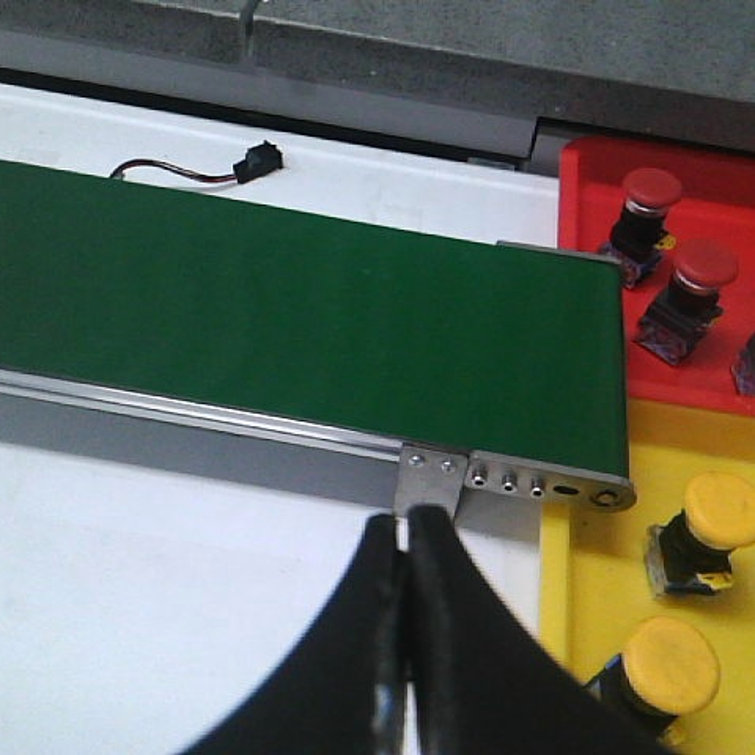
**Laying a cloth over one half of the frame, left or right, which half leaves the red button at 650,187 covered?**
right

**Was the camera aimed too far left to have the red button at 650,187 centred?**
yes

